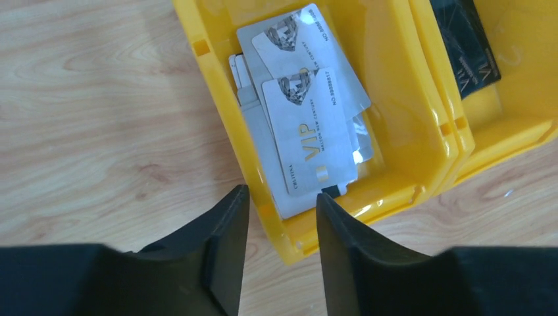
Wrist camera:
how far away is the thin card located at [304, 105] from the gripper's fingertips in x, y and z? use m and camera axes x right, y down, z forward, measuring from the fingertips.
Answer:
(0.016, -0.058, 0.055)
